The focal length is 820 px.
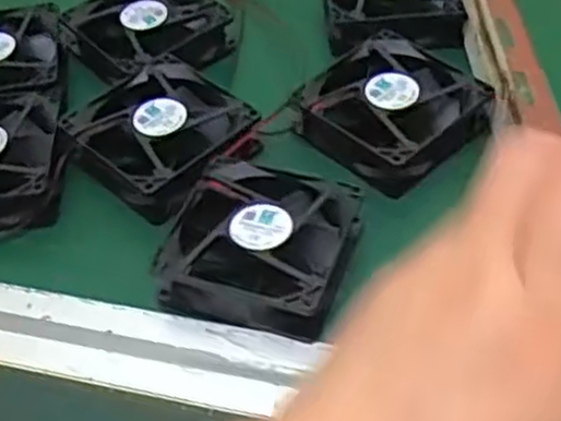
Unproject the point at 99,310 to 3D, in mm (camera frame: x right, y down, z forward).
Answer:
(-85, 47, 385)

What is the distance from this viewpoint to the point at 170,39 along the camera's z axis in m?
0.492

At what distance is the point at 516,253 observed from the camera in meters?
0.195

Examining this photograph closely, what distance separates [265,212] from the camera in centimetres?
38.8

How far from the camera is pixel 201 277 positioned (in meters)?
0.371

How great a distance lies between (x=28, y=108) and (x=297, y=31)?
0.176 meters

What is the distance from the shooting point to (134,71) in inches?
18.31

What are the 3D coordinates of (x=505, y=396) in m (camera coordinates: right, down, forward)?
(0.051, 0.042, 0.186)

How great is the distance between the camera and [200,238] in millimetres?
382

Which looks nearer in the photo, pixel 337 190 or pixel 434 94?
pixel 337 190

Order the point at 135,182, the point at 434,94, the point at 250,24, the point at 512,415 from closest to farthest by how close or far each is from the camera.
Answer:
the point at 512,415, the point at 135,182, the point at 434,94, the point at 250,24

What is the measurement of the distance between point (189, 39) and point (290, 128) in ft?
0.293

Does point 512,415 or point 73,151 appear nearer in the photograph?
point 512,415

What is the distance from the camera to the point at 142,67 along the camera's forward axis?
1.529 feet

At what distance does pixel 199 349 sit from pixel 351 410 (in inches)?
7.15

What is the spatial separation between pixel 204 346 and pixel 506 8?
297mm

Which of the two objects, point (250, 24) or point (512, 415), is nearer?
point (512, 415)

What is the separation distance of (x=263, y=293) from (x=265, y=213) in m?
0.042

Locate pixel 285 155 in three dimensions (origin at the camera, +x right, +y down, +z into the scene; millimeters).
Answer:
(3, -30, 454)

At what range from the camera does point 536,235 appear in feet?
0.640

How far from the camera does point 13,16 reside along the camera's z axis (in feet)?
1.684

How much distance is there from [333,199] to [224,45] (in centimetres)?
16.1

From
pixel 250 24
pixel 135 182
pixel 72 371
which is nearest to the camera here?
pixel 72 371
